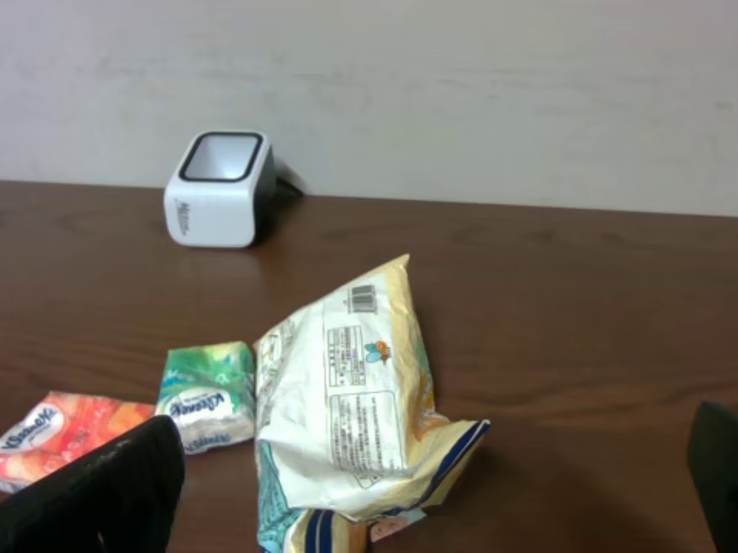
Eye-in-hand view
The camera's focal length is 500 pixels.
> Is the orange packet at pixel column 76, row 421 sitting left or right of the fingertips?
left
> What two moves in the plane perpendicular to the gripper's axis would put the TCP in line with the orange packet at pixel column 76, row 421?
left: 19.2 cm; down: 11.5 cm
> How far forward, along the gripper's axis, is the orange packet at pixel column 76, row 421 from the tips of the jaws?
about 14.0 cm
